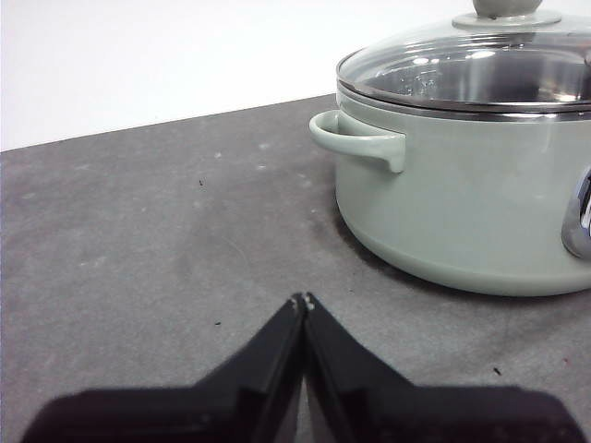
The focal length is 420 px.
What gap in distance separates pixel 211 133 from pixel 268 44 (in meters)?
0.206

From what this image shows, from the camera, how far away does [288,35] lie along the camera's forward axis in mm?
746

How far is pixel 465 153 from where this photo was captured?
232 millimetres

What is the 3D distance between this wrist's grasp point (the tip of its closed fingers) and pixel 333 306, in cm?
17.9

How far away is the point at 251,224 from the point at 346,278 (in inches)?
5.01

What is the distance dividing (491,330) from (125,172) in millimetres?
484

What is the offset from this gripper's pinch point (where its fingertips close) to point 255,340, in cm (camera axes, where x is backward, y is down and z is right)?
(3.4, 0.1, -1.1)

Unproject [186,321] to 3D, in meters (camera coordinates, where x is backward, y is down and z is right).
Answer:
(-0.308, 0.073, -0.085)

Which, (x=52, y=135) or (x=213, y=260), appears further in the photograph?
(x=52, y=135)

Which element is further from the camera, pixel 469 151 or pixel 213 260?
pixel 213 260

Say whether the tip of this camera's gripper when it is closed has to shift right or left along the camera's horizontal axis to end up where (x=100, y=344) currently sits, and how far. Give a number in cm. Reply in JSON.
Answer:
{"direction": "left", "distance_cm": 14.2}

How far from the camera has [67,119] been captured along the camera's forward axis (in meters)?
0.697

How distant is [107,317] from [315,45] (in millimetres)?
624

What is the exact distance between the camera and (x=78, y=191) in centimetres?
52.4

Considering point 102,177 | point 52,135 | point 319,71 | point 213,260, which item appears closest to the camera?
point 213,260

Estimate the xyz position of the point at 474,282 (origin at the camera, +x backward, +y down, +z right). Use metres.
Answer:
(-0.273, 0.040, 0.112)

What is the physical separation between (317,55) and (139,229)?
0.510m

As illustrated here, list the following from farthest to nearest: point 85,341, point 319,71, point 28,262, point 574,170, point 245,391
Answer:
point 319,71, point 28,262, point 85,341, point 574,170, point 245,391

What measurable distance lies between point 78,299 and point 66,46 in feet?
1.606

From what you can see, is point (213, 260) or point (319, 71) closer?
point (213, 260)

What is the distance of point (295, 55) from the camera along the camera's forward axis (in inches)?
30.22

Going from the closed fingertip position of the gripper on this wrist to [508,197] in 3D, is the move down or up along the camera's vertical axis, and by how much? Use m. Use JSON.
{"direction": "up", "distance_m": 0.040}

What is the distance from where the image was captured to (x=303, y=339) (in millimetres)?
114

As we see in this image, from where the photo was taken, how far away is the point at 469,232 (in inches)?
9.97

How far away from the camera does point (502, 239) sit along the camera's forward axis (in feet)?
0.813

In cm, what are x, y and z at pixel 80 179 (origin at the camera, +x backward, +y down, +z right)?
(-55.6, -5.6, -29.2)

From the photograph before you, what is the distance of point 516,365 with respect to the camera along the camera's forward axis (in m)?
0.249
